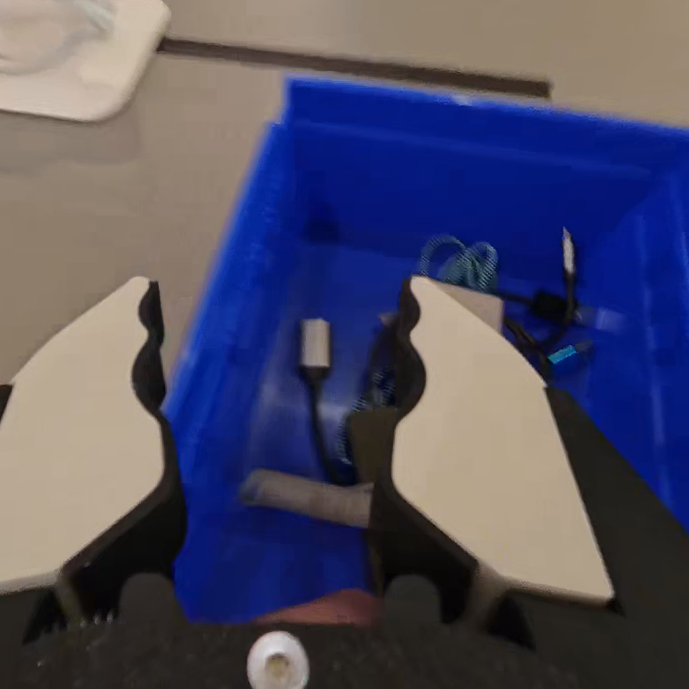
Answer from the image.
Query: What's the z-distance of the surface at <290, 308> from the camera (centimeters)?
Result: It's roughly 31.4 centimeters from the lens.
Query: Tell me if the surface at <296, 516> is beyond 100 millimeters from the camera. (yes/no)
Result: Yes.
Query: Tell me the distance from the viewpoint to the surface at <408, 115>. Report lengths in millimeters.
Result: Somewhere near 268 millimeters.
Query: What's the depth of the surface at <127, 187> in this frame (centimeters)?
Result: I'd estimate 34.9 centimeters.
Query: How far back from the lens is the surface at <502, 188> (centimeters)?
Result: 29.9 centimeters from the camera.
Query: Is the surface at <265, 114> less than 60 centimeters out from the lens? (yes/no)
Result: Yes.
